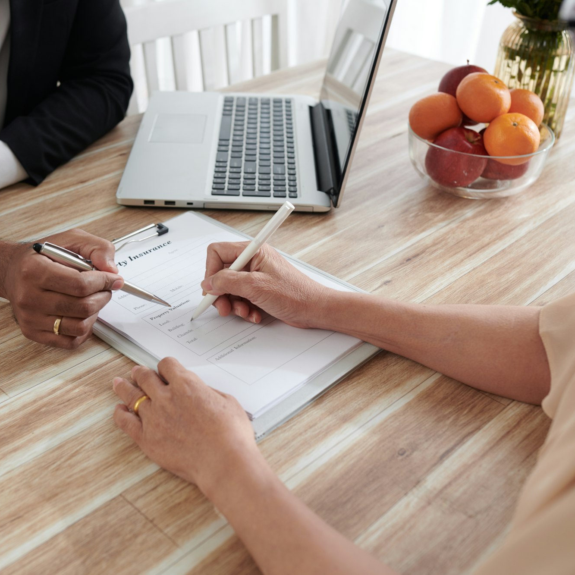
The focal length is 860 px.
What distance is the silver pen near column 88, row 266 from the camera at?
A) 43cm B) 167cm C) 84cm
C)
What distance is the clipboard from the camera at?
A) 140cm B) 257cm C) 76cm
C)
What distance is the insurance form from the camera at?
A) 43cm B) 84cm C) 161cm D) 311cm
B)
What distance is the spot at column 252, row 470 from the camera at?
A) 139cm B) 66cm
B)
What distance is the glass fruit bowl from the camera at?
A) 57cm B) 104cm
B)
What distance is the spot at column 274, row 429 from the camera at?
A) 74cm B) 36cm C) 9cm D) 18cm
A)
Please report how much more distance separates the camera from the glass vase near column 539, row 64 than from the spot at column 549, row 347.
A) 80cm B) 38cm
B)
